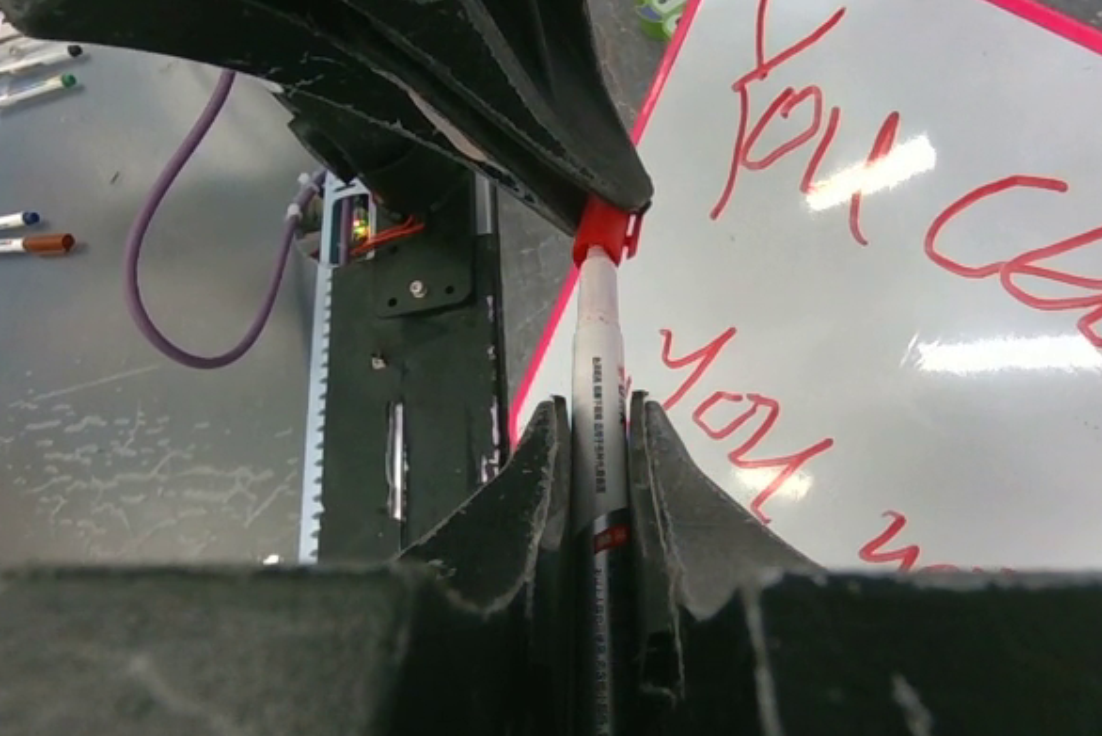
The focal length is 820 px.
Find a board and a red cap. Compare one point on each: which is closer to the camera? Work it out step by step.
Board: pixel (1020, 305), depth: about 27.3 cm
Red cap: pixel (610, 228), depth: about 18.3 cm
Comparison: 18.3 < 27.3
Closer: red cap
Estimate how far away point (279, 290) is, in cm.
56.6
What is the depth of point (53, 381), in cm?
58.4
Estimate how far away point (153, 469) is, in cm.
53.1
